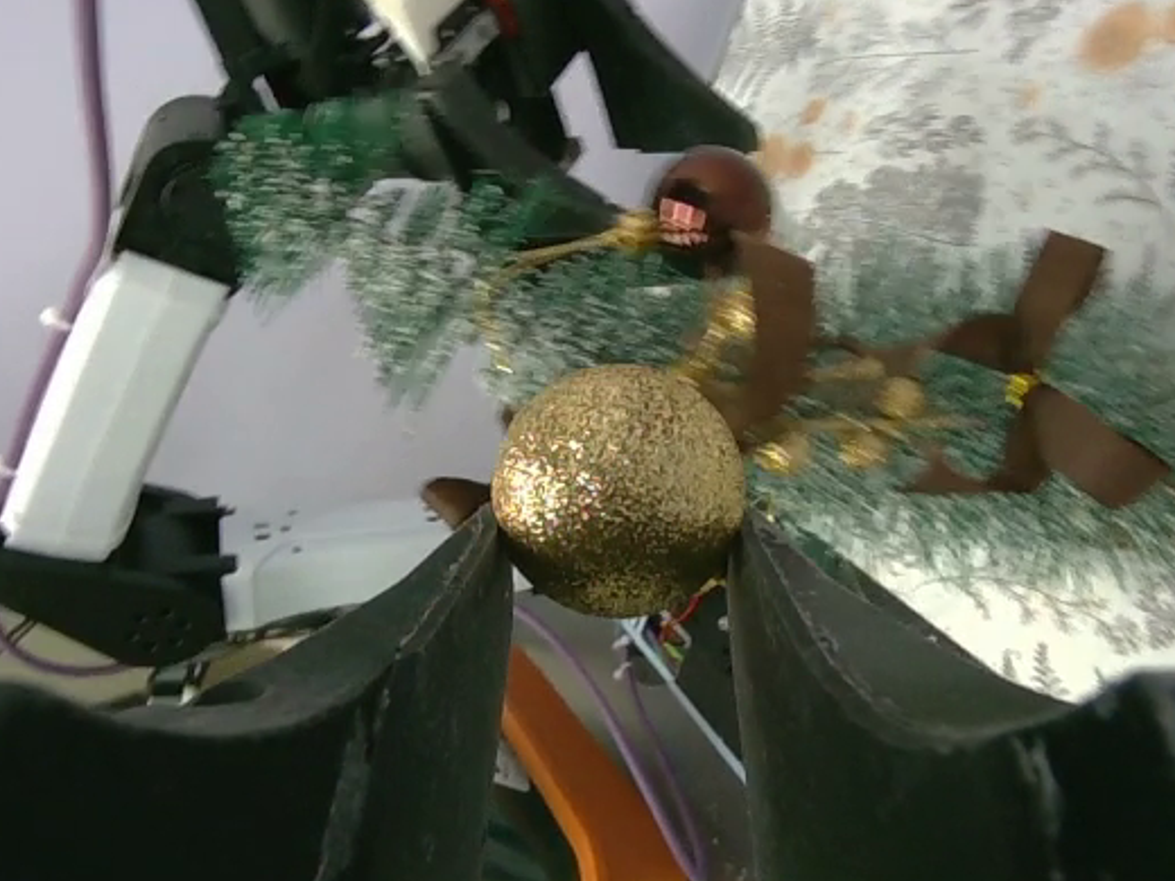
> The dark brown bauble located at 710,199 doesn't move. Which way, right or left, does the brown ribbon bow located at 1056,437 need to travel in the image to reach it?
left
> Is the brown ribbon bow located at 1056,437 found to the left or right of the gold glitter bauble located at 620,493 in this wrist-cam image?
right
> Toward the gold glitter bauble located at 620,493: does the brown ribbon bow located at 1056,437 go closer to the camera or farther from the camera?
closer
